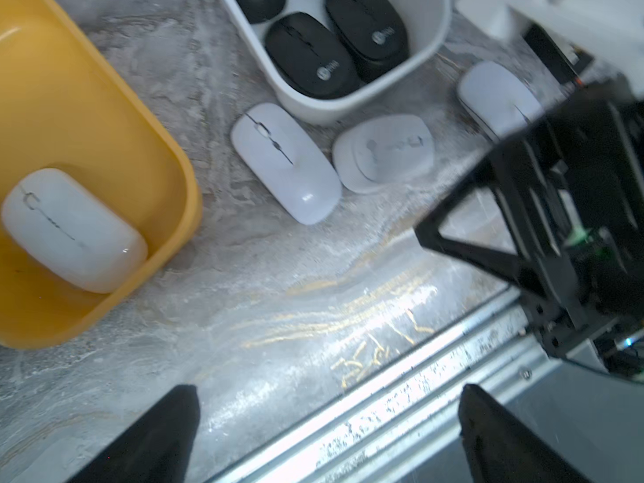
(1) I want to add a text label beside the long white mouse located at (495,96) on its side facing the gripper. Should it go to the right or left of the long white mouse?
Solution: Left.
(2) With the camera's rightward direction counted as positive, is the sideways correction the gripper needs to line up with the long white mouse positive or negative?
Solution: Positive.
